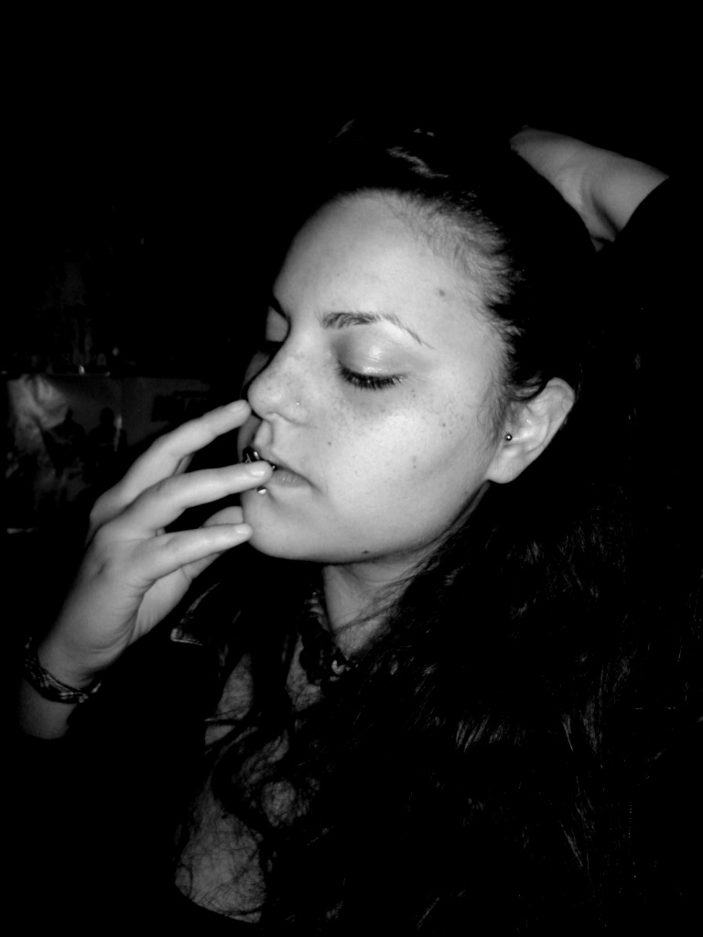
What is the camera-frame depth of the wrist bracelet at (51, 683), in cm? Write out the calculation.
Opposite edges: (24, 647), (96, 693)
Actual size across the view ~ 4.8 cm
Apparent size = sqrt((96 - 24)**2 + (693 - 647)**2) = 85 px
Focal length ~ 760 px
Distance from the camera = focal length * actual size / apparent size = 760 * 4.8 / 85 = 42.9 cm
